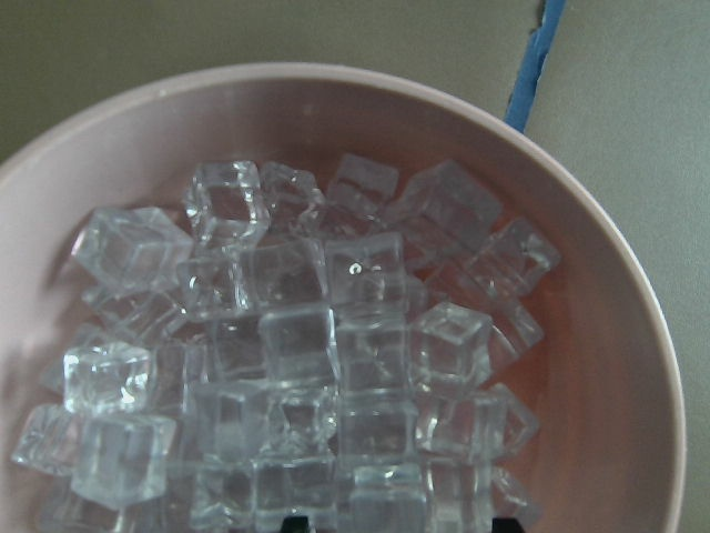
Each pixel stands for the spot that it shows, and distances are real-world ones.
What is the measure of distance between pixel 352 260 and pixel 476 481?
0.084 m

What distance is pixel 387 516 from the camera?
0.474 feet

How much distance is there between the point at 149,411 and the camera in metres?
0.158

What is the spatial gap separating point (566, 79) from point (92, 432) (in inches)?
8.98

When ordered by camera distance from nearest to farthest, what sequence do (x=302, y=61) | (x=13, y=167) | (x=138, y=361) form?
(x=13, y=167) → (x=138, y=361) → (x=302, y=61)

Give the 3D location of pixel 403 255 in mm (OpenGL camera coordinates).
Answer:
(15, 3, -163)

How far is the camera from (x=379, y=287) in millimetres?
163

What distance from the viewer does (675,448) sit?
5.33 inches

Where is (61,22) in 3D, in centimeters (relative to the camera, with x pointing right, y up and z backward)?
(-11.7, 9.6, -20.3)

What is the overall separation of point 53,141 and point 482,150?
102mm

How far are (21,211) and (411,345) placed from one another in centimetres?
11.3

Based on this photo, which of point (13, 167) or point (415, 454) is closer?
point (13, 167)

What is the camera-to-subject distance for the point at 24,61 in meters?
0.203

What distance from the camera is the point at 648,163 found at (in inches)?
9.18

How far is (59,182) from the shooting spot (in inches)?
4.99

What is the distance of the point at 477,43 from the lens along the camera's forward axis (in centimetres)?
22.0

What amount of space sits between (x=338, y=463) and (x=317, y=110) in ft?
0.344

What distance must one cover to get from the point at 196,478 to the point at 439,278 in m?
0.099

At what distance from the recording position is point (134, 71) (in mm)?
207

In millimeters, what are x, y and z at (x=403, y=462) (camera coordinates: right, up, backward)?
(15, -61, -159)

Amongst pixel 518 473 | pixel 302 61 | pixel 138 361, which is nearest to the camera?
pixel 138 361

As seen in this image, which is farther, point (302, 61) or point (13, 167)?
point (302, 61)
